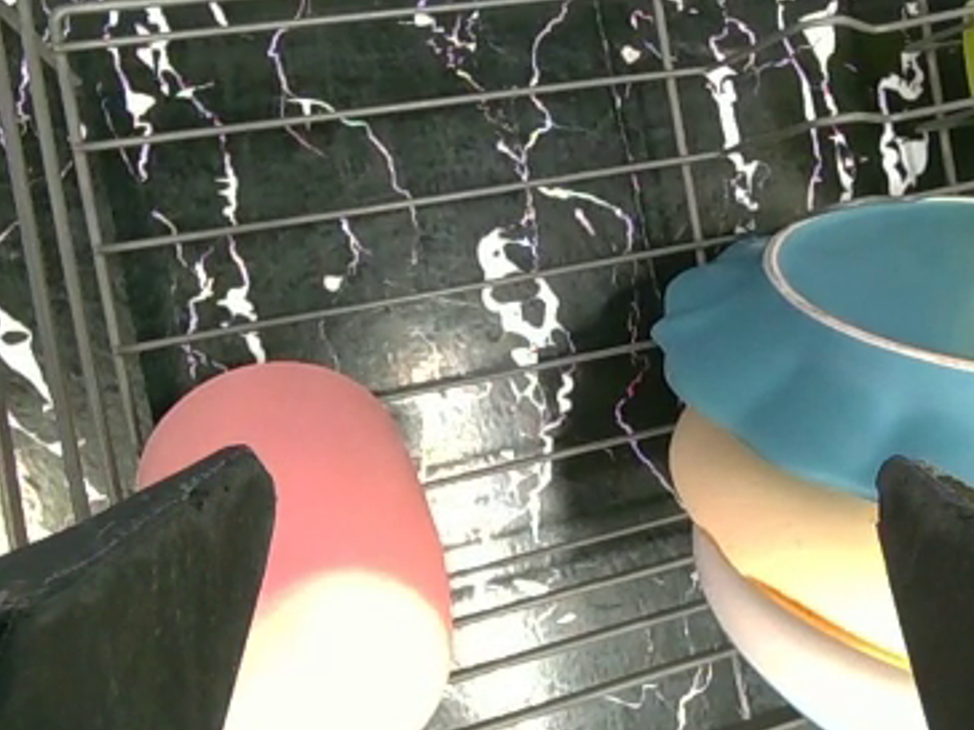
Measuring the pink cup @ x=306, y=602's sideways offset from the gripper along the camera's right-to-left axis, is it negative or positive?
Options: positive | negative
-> positive
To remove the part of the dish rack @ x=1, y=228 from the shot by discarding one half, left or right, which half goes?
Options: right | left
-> left
